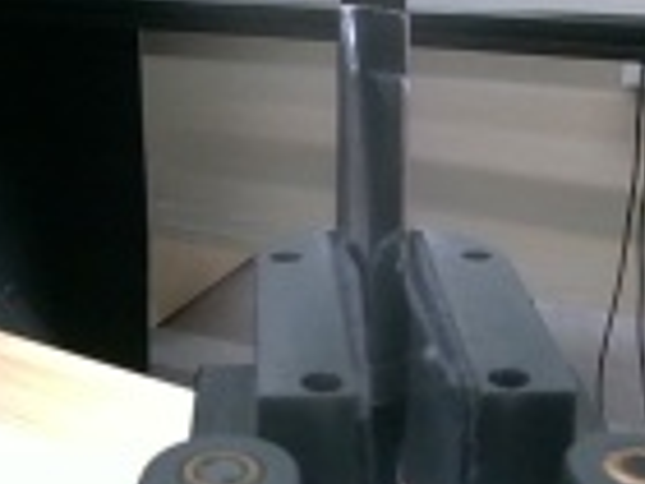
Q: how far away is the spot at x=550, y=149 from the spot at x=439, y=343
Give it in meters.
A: about 1.41 meters
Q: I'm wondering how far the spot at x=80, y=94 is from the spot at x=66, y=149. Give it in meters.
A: about 0.09 meters
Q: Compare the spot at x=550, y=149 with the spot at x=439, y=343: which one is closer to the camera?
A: the spot at x=439, y=343
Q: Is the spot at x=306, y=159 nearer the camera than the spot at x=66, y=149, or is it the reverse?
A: the spot at x=66, y=149
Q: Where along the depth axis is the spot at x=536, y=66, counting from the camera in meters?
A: about 1.41 meters
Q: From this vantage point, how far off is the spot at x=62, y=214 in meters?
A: about 1.45 meters
